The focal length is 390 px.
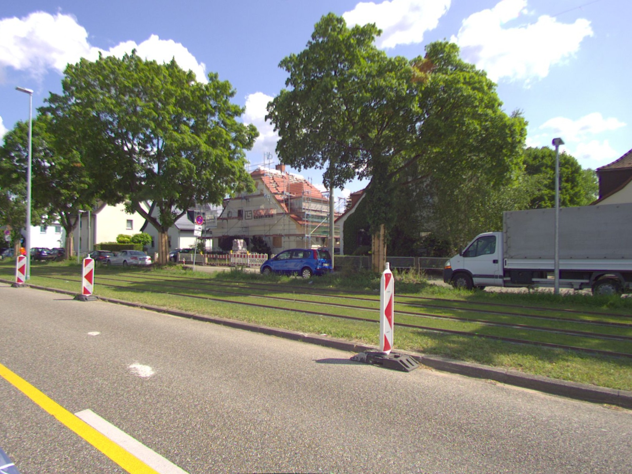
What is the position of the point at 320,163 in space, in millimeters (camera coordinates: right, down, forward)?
(189, -3497, 19333)

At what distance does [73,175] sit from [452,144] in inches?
1333

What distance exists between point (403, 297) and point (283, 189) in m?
30.5

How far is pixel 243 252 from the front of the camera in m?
36.7

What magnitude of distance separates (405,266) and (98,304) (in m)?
18.2

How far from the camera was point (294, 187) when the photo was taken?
137ft

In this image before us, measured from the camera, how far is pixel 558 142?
12.0 metres

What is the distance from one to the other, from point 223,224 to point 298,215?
38.9 ft

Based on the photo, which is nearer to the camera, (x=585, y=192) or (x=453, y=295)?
(x=453, y=295)

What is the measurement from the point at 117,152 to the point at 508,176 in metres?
21.3

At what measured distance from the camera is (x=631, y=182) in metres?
23.0

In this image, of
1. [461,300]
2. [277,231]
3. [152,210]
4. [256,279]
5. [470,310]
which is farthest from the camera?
[152,210]

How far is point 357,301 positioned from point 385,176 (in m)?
6.79

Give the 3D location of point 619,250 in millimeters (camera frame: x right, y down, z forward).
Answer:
(8653, 372, 11968)

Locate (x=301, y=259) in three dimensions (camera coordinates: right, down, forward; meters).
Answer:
(-0.70, 1.07, 19.03)

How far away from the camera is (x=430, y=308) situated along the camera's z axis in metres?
10.4

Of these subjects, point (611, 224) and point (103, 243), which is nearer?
point (611, 224)

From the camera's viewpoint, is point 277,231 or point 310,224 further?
point 277,231

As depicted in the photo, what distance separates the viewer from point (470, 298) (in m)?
12.4

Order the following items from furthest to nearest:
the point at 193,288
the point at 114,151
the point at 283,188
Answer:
the point at 283,188 > the point at 114,151 > the point at 193,288

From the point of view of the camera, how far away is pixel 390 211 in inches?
668

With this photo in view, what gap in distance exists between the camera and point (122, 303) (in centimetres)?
1013

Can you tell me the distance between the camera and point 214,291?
1419 cm
